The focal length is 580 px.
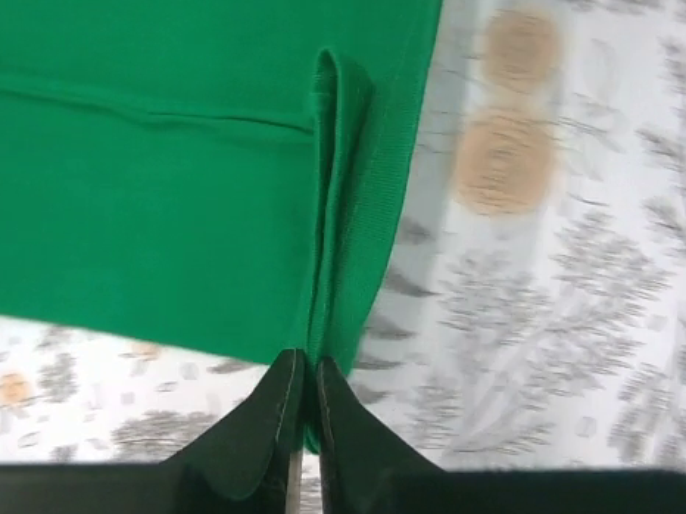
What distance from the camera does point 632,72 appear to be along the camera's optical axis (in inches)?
8.62

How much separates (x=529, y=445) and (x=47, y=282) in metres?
0.207

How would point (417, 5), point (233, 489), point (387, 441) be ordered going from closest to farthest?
point (233, 489), point (387, 441), point (417, 5)

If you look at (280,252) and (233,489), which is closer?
(233,489)

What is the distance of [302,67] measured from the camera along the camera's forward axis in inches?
8.90

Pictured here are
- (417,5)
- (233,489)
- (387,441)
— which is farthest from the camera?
(417,5)

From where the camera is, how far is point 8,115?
0.767ft

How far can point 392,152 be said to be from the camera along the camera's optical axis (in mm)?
175

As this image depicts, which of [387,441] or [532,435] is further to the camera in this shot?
[532,435]

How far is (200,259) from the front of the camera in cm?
23.1

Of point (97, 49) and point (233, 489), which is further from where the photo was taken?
point (97, 49)

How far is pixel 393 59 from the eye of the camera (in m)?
0.220

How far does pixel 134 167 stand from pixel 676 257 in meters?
0.211

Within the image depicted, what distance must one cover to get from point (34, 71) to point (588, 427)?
0.262m

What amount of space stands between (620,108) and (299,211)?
0.124m

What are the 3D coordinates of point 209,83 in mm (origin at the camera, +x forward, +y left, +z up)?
(229, 53, 68)

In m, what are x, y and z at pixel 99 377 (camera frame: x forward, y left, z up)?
(0.237, 0.104, -0.051)

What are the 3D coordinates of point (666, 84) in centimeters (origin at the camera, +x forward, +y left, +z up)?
(21.8, -11.7, 6.2)

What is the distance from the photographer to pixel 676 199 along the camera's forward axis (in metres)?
0.219

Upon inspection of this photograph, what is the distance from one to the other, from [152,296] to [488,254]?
13.5 centimetres

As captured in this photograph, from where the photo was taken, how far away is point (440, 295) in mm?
226

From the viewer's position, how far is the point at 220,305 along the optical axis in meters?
0.231

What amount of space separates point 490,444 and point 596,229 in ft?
0.300
